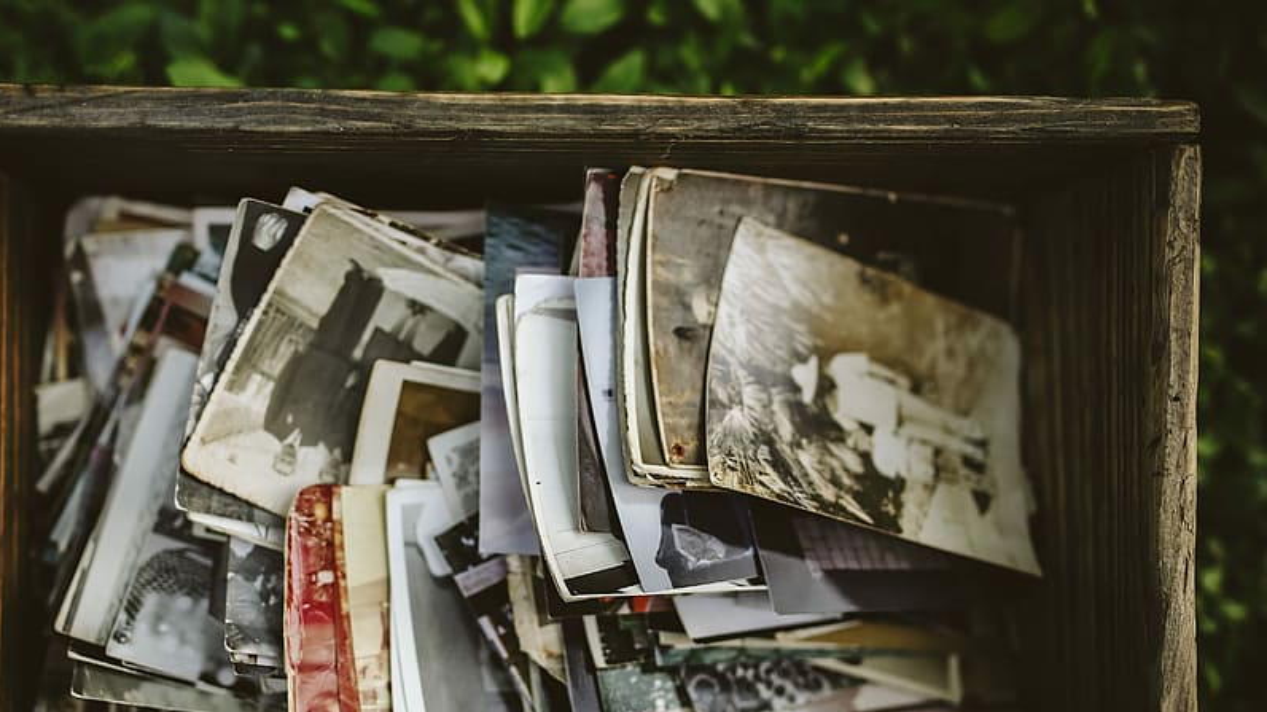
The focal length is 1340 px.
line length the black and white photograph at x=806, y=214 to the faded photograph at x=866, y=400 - 64 mm
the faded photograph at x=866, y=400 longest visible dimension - 136 mm
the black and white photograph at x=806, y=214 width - 122 mm
